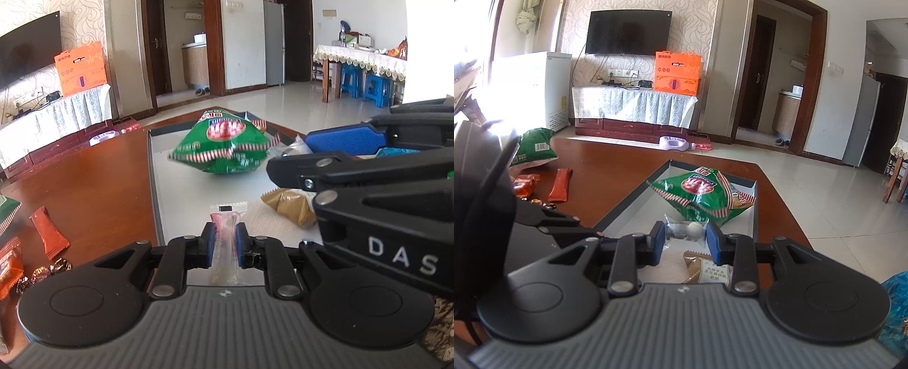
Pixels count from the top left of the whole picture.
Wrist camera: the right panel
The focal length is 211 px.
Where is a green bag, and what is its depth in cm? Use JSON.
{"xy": [701, 196], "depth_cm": 25.2}
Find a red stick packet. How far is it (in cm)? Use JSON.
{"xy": [560, 185], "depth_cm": 31.9}
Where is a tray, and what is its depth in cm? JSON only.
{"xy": [638, 191], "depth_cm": 30.9}
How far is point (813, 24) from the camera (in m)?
1.894
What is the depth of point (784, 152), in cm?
255.9
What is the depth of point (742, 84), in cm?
213.6
